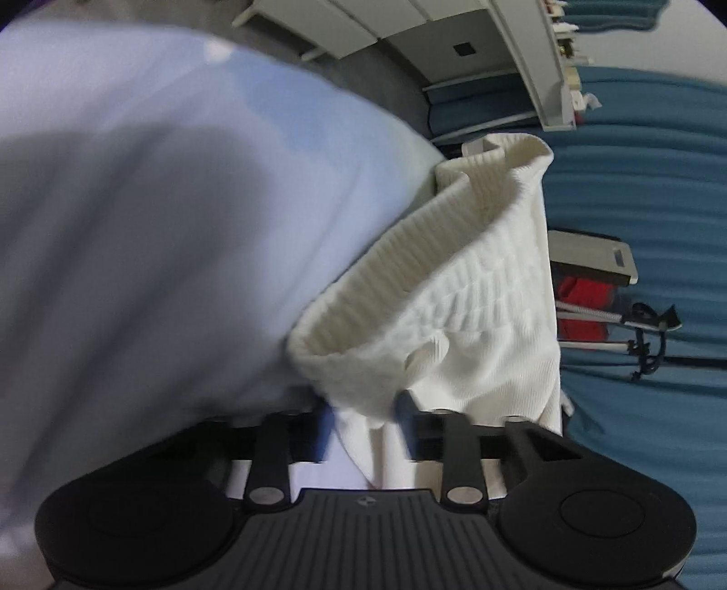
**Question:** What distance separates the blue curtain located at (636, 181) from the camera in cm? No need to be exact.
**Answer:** 115 centimeters

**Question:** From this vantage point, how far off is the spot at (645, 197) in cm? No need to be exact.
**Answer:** 113 centimeters

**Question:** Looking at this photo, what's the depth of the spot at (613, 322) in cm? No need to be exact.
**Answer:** 110 centimeters

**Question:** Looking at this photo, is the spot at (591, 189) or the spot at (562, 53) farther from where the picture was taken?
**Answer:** the spot at (591, 189)

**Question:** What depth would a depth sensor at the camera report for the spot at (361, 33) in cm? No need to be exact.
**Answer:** 77 centimeters

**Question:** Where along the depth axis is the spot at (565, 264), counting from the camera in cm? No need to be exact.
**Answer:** 103 centimeters

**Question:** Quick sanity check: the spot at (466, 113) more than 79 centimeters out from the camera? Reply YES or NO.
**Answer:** YES

